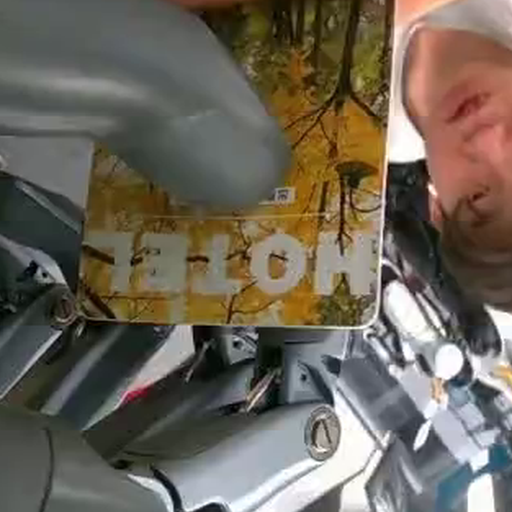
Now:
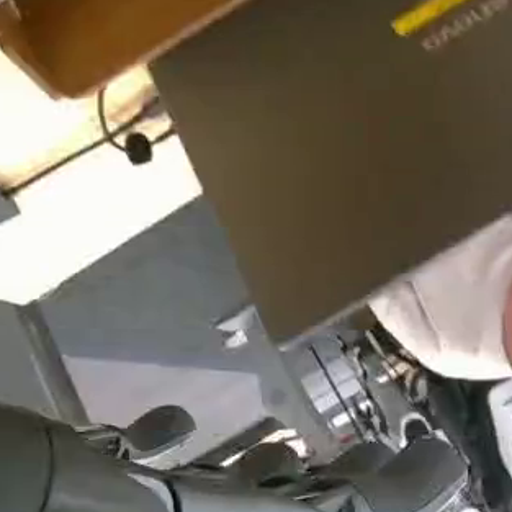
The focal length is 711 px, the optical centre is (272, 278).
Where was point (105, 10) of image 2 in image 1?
out of view
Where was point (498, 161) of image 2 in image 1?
out of view
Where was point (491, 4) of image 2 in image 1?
out of view
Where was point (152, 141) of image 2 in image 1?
out of view
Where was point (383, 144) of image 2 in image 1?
out of view
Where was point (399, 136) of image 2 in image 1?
out of view
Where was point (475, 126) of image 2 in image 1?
out of view
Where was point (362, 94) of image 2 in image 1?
out of view
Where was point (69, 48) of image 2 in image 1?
out of view
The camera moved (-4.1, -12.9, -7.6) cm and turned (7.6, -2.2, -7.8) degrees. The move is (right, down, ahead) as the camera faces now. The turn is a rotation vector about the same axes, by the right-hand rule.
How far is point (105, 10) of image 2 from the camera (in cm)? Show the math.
In image 1: out of view, so can't triangulate
Depth by eye ≈ 28.1 cm
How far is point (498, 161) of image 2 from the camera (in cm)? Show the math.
In image 1: out of view, so can't triangulate
Depth by eye ≈ 34.3 cm
